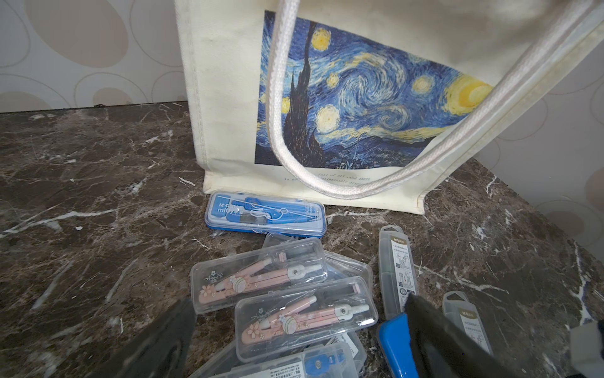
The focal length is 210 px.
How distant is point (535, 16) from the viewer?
143mm

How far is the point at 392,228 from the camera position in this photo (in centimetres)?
31.7

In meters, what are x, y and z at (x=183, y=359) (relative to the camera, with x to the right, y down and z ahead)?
(-0.048, 0.066, 0.087)

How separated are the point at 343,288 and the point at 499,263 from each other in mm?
296

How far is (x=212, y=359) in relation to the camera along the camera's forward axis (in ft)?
0.585

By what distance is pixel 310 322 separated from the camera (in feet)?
0.650

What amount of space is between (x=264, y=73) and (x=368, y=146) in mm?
158

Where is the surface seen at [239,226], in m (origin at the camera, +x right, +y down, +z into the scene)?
(-0.075, 0.045, 0.266)

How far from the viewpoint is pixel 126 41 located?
0.342 m

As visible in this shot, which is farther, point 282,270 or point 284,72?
point 282,270

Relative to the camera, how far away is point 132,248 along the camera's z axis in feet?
0.762

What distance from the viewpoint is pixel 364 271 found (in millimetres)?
264

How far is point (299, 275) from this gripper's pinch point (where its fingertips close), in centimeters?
13.4

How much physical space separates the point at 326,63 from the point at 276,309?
0.720ft

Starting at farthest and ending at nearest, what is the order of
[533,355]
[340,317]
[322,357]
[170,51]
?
[170,51] > [533,355] > [340,317] > [322,357]

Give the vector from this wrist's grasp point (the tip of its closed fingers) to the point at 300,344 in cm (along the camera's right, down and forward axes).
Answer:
(0.0, 7.8, 9.1)

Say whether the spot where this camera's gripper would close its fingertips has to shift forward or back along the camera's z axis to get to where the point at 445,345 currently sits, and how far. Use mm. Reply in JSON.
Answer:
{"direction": "back", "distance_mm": 25}

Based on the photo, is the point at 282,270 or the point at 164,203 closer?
the point at 282,270

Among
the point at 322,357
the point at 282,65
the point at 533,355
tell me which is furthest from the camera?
the point at 533,355

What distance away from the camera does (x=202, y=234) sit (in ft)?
0.851

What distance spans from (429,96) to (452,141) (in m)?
0.077

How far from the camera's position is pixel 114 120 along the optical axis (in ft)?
1.114

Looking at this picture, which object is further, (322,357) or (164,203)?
(164,203)

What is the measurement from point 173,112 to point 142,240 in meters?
0.236

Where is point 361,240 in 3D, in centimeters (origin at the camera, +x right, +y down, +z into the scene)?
(9.0, 7.0, 30.7)

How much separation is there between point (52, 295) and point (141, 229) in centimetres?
8.3

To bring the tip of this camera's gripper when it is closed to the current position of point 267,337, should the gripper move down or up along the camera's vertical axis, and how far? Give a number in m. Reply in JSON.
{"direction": "down", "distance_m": 0.070}
